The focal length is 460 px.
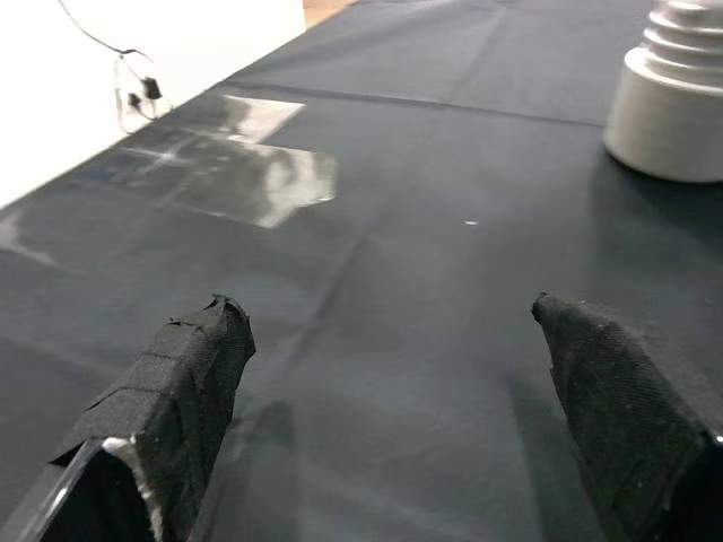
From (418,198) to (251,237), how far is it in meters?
0.074

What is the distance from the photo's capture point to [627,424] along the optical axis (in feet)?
0.240

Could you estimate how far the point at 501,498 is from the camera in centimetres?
10.6

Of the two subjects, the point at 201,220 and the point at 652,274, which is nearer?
the point at 652,274

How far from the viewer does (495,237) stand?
181 millimetres

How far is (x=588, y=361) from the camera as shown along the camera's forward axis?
0.281 ft

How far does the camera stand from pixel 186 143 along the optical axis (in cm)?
25.6

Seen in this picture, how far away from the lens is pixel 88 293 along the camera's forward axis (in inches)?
6.55

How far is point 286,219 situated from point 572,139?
6.05 inches

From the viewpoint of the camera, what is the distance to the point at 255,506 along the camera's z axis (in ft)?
0.354

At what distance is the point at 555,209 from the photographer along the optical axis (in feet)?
0.633

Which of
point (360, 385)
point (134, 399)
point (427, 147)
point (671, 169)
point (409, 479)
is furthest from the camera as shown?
point (427, 147)

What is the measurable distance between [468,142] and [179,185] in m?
0.147

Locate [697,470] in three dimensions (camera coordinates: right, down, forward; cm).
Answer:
(4.3, 2.6, 5.9)

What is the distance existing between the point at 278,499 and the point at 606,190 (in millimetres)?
180

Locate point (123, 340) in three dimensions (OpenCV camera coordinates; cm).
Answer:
(-7.8, 2.3, 14.9)

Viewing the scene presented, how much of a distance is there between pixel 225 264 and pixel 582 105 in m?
0.221

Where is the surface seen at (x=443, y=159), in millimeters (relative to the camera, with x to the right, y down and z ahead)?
(39, -55, 229)

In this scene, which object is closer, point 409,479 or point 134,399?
point 134,399

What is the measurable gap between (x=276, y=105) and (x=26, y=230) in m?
0.154

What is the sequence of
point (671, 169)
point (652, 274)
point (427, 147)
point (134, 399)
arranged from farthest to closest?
point (427, 147)
point (671, 169)
point (652, 274)
point (134, 399)

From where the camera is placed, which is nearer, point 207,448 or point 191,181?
point 207,448

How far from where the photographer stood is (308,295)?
0.160m
